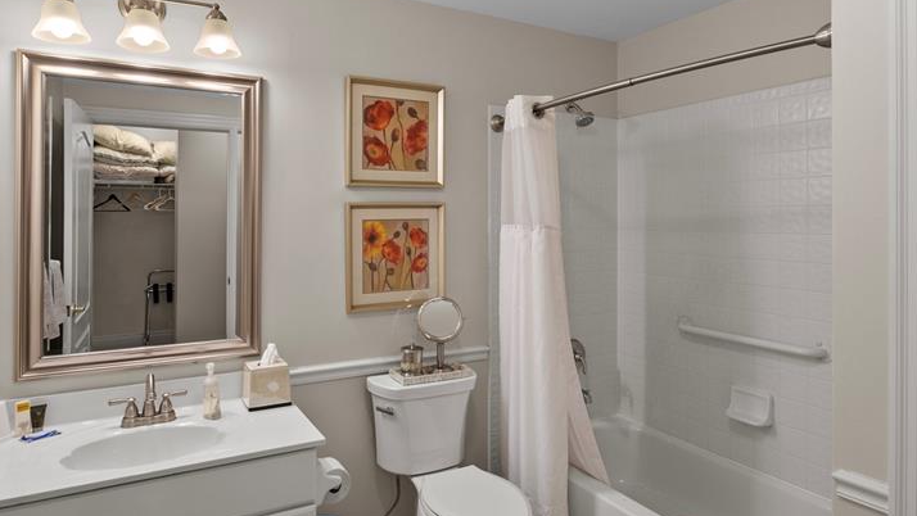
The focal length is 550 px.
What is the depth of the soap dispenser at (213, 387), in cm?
191.9
